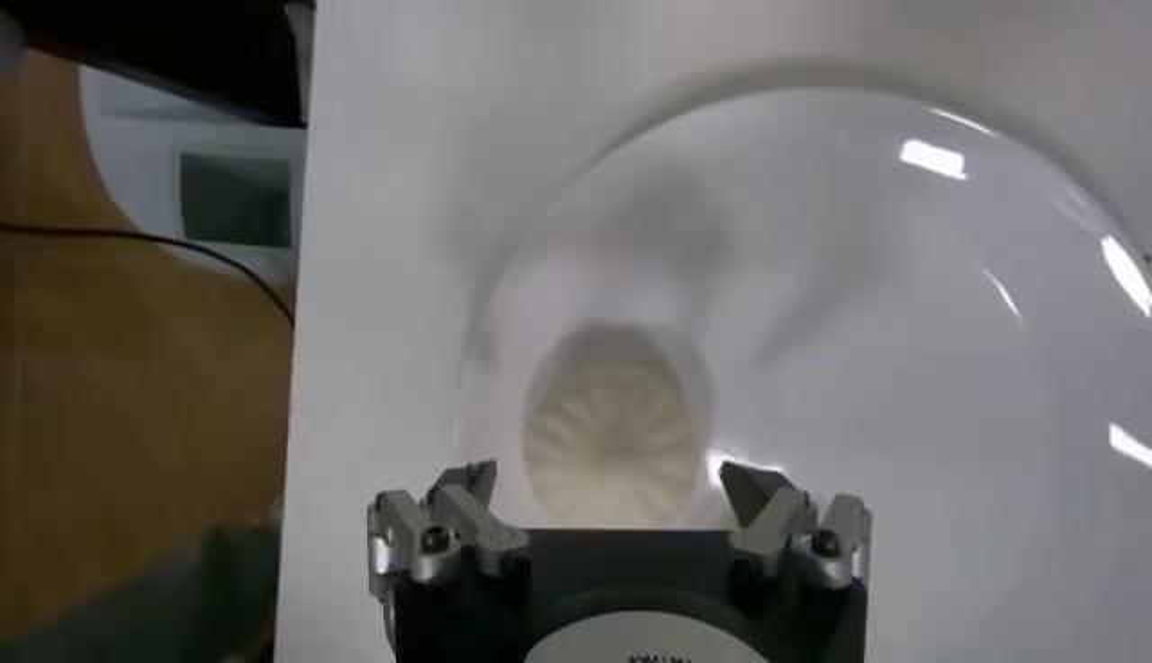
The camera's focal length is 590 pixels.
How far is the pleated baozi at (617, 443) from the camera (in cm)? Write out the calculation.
Physical size ≈ 7.6 cm
Opposite edges: (524, 443), (699, 443)
Size in pixels = 699 - 524 = 175 px
Depth = focal length * physical size / size in pixels = 590 * 7.6 / 175 = 25.6 cm
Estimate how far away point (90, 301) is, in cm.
108.7
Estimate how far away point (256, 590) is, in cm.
89.5
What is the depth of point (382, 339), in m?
0.295
